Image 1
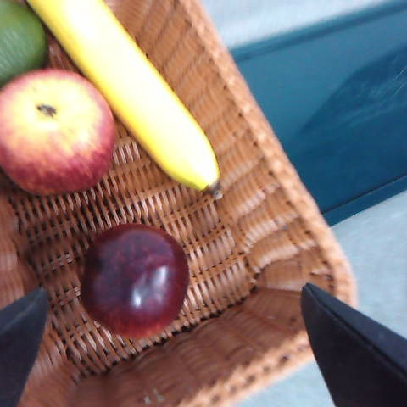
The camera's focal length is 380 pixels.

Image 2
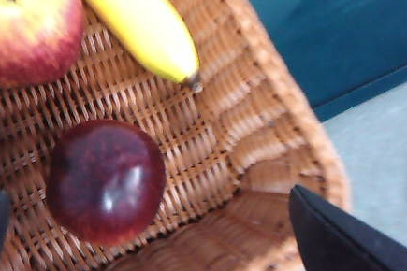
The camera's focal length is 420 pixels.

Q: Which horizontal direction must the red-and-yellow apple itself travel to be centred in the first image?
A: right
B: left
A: A: right
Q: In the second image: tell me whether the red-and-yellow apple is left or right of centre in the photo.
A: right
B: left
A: B: left
